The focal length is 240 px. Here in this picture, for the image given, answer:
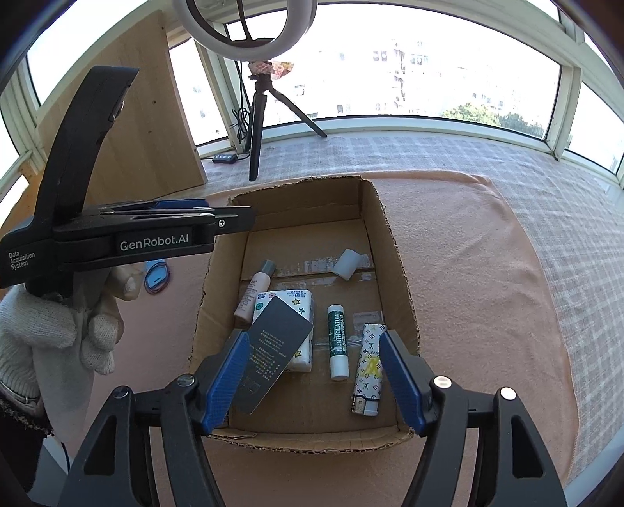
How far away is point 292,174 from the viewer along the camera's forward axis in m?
0.39

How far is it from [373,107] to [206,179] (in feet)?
1.32

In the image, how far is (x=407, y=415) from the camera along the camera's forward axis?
6.9 cm

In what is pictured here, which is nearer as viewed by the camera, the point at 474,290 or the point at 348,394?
the point at 348,394

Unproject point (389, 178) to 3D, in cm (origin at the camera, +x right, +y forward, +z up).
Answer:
(12.1, 34.9, 14.6)

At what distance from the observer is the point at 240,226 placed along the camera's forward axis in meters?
0.16

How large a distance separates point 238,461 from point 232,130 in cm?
56.1

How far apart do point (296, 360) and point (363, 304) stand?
0.09 metres

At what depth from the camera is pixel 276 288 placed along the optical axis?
261mm

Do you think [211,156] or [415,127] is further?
[211,156]

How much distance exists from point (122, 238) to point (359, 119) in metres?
0.54

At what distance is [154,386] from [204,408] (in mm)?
235

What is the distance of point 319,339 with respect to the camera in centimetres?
22.3

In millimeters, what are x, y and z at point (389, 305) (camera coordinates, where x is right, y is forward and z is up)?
(70, 212, -33)

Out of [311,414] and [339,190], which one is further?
[339,190]

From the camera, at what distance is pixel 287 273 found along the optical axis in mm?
269

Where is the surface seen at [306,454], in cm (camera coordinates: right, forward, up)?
(-0.6, 16.7, -16.2)

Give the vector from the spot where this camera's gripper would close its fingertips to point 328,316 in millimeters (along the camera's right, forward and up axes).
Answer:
(13, 94, -7)

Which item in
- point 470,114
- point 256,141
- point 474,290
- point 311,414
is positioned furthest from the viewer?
point 470,114

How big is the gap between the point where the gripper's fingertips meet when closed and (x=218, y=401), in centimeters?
6.7

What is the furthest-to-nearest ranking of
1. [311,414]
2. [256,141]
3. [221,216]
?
[256,141] → [311,414] → [221,216]

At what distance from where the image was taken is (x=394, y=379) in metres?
0.09

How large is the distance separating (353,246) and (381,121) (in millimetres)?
371

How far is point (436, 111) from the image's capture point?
16.79 inches

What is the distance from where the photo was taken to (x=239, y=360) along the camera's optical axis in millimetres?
99

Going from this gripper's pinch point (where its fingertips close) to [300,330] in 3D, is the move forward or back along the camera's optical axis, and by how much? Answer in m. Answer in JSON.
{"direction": "forward", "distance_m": 0.067}

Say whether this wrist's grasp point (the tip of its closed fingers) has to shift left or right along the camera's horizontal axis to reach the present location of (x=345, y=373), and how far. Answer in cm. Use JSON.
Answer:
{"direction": "right", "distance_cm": 2.5}
